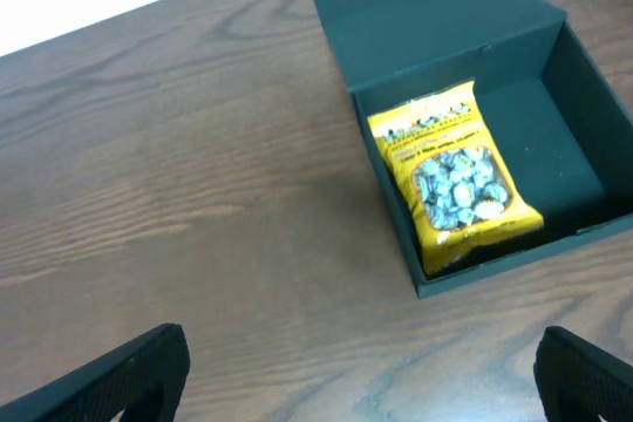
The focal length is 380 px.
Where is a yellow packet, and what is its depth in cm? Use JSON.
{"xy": [470, 211], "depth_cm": 33.6}
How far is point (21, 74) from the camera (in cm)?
52.2
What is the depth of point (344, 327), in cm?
35.2
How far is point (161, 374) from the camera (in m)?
0.084
